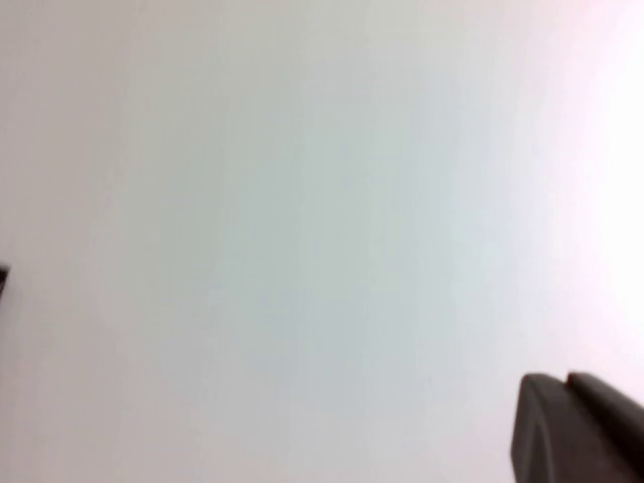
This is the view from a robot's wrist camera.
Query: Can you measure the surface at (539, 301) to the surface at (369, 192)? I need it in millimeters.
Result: 125
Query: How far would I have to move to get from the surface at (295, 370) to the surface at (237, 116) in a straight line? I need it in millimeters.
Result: 159
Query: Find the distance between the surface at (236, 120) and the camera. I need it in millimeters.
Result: 373
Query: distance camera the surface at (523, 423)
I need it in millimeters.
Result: 109
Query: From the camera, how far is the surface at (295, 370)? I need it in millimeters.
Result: 361
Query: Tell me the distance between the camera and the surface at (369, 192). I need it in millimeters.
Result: 376
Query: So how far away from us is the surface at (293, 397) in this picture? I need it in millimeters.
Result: 359
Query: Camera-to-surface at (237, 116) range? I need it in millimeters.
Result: 373
